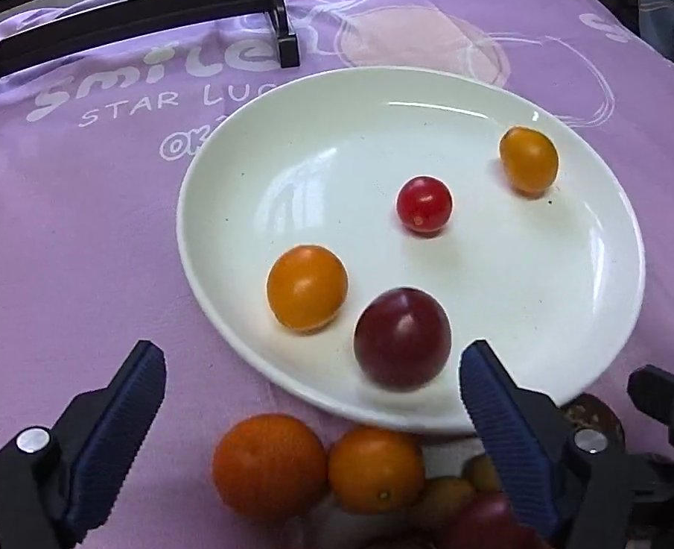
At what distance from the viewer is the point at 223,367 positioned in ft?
0.690

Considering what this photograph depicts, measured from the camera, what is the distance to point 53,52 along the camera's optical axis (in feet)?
1.164

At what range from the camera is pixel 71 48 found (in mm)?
359

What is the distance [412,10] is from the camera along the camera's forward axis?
1.354 feet

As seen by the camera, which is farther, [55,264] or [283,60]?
[283,60]

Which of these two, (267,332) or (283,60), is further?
(283,60)

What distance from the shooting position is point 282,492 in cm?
15.3

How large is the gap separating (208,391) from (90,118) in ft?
0.830

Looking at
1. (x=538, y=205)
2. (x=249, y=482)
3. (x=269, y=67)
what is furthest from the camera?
(x=269, y=67)

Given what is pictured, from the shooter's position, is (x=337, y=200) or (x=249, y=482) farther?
(x=337, y=200)

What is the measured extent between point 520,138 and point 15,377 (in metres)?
0.315

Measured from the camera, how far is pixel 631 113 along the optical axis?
0.326 m

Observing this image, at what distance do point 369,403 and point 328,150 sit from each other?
0.174 meters

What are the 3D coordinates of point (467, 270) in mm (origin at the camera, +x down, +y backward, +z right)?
(-1, -239, 70)

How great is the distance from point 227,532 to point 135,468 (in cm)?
5.1

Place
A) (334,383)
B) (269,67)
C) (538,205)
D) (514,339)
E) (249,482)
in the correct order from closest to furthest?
(249,482)
(334,383)
(514,339)
(538,205)
(269,67)

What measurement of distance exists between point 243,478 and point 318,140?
0.214 m

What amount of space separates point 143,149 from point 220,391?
7.53 inches

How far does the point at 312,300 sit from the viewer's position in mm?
194

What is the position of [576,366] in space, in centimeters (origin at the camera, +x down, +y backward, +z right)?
(4.3, -18.3, 10.8)

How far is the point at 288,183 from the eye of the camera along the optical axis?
272 mm

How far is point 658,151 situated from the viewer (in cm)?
30.0

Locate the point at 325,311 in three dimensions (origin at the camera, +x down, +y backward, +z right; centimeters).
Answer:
(1.6, -19.6, -0.5)
